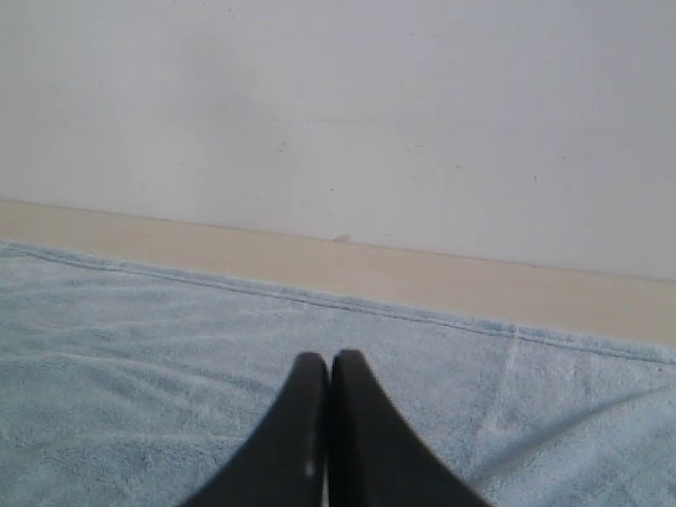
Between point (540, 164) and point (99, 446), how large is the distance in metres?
0.481

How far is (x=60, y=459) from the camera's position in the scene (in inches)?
16.05

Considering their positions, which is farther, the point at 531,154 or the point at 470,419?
the point at 531,154

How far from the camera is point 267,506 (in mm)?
68

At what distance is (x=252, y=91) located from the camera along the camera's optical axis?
2.277ft

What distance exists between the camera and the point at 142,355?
516 mm

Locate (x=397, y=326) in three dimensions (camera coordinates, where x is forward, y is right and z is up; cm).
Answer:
(55.6, 5.4, -6.6)

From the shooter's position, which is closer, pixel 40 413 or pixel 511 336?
pixel 40 413

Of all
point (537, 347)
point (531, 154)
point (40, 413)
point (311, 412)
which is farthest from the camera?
point (531, 154)

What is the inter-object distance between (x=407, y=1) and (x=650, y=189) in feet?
0.998

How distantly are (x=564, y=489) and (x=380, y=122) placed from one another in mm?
413

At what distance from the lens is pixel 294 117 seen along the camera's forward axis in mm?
691

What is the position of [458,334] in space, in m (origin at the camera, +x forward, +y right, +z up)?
(0.543, 0.106, -0.071)

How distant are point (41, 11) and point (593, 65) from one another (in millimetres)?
629

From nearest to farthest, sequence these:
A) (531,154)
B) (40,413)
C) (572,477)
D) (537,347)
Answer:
(572,477), (40,413), (537,347), (531,154)

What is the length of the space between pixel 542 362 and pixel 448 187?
23.7 cm

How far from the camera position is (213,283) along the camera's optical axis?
636 millimetres

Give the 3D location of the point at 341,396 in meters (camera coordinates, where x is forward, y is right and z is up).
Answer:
(0.097, 0.001, -0.022)

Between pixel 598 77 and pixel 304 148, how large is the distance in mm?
314

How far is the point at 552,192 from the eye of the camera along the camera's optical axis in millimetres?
640

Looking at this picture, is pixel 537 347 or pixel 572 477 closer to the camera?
pixel 572 477

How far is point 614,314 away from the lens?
22.78 inches

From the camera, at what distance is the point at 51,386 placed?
47.8 cm
